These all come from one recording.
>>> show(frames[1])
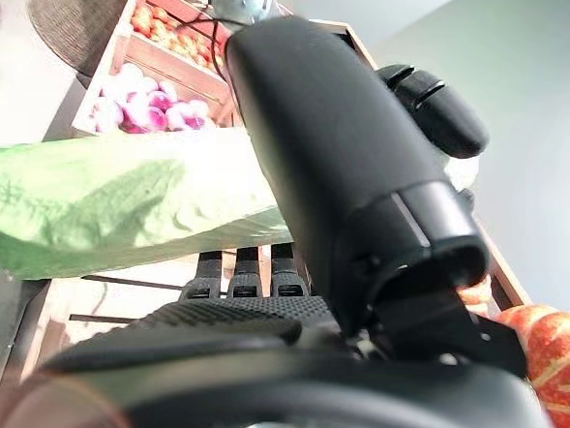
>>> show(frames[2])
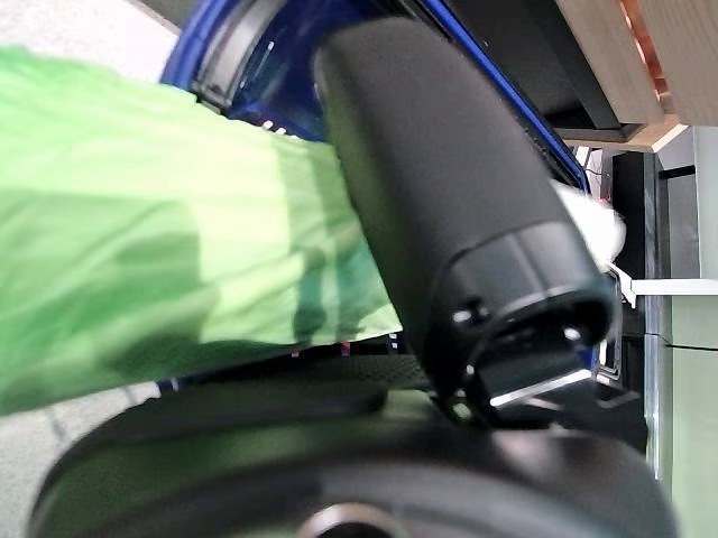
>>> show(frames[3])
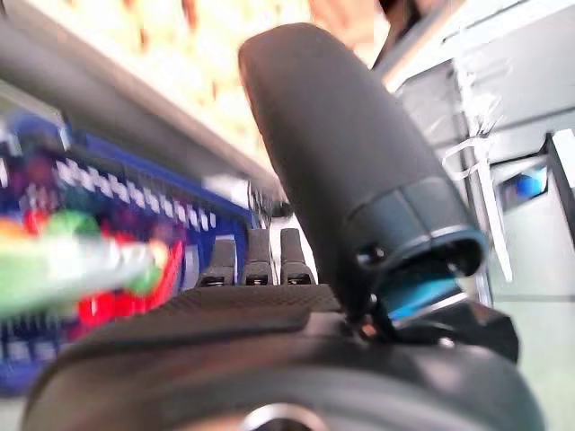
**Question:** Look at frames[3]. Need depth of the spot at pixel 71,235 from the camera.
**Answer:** 0.493 meters.

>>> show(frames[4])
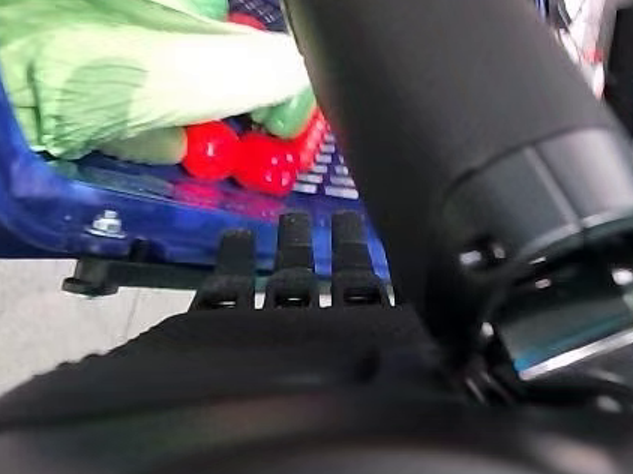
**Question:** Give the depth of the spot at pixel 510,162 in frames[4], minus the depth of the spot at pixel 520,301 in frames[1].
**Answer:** -0.449 meters.

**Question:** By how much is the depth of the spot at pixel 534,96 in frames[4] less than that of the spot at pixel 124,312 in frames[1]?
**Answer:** 0.460 meters.

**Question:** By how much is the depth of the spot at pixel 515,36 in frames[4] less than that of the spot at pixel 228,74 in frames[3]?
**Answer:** 0.321 meters.

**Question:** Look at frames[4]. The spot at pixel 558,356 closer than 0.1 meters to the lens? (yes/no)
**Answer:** Yes.

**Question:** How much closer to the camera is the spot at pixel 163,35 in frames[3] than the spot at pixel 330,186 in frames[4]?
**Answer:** 0.198 meters.

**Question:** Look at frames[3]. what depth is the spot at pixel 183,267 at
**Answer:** 0.659 meters.

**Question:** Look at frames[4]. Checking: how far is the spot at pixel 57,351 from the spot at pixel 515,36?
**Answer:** 0.552 meters.

